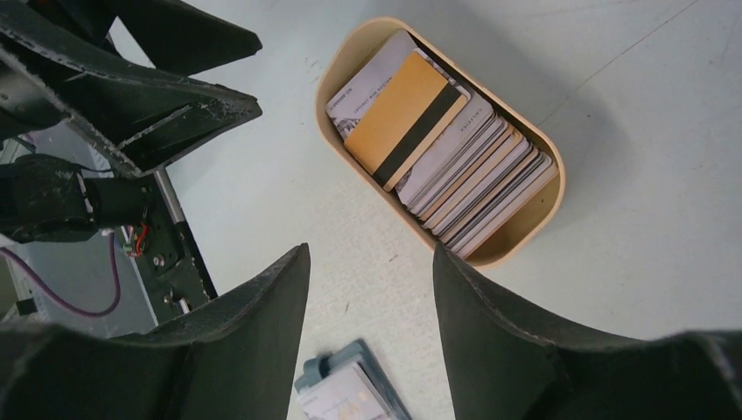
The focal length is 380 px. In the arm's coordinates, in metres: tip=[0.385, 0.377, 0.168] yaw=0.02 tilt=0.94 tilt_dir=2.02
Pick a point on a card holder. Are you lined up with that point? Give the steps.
Card holder: at (367, 38)
Where the gripper would land, going straight down: (458, 225)
Offset right in the image ≈ -0.070 m
Offset up in the image ≈ 0.133 m
Image right, in the arm's axes = (cos(yaw), sin(yaw)) = (cos(0.02), sin(0.02)) = (1.000, 0.020)
Image up, in the arm's axes = (-sin(yaw), cos(yaw)) = (-0.020, 1.000)
Move = offset right × image right + offset up × image up = -0.070 × (1.000, 0.020) + 0.133 × (-0.020, 1.000) = (-0.073, 0.132) m
Target = tip + move = (0.385, 0.377) + (-0.073, 0.132) = (0.312, 0.509) m
Distance to move = √((-0.073)² + 0.132²) = 0.151 m
Lined up (within 0.02 m)? 0.151 ≥ 0.02, so no
